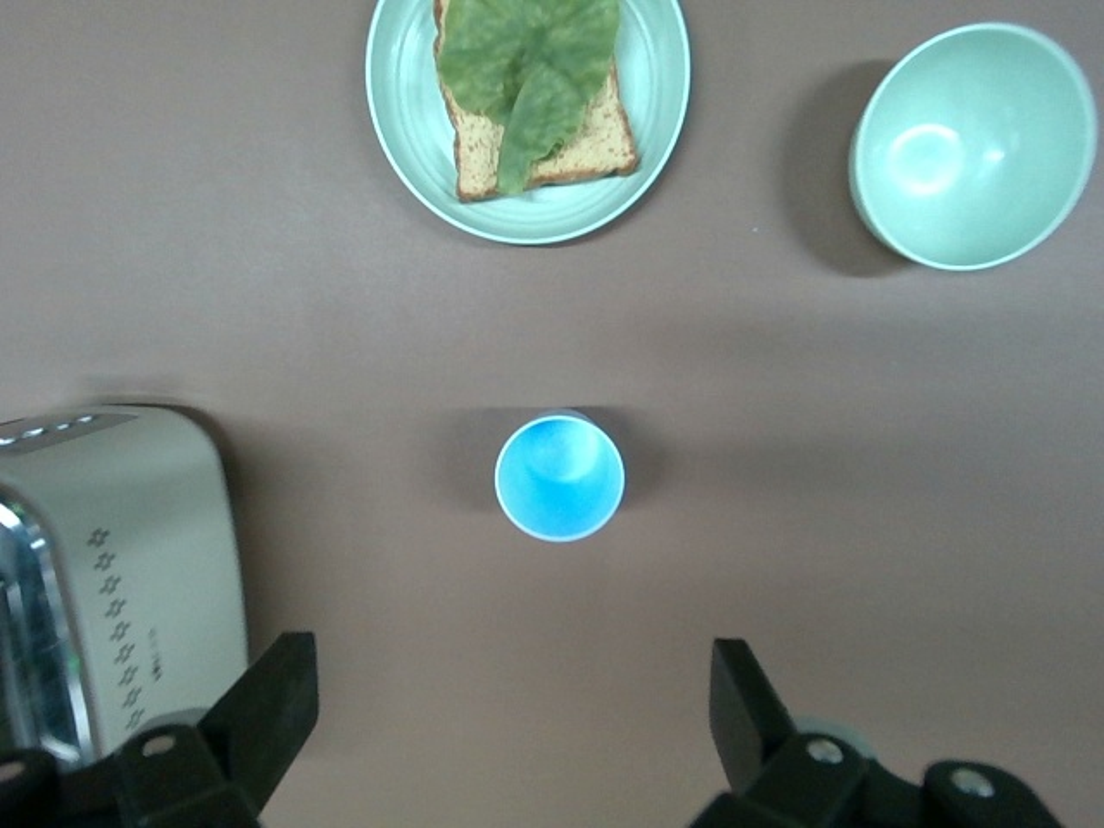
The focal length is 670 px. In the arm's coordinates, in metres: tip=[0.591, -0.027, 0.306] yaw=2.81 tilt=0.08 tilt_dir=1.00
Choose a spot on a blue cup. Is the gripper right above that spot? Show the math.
Blue cup: pixel (561, 470)
Where the gripper would land: (551, 438)
Gap right in the picture ≈ 0.007 m
Gap up in the picture ≈ -0.024 m
Picture right, in the arm's axes = (cos(yaw), sin(yaw)) = (cos(2.81), sin(2.81)) = (-0.946, 0.326)
Picture up, in the arm's axes = (-sin(yaw), cos(yaw)) = (-0.326, -0.946)
Move = gap right * picture right + gap up * picture up = 0.007 * (-0.946, 0.326) + (-0.024) * (-0.326, -0.946) = (0.001, 0.025) m
New position = tip + move = (0.591, -0.027) + (0.001, 0.025) = (0.592, -0.002) m
Length of the move = sqrt(0.001^2 + 0.025^2) = 0.025 m
Lined up (within 0.02 m)? 0.025 >= 0.02, so no
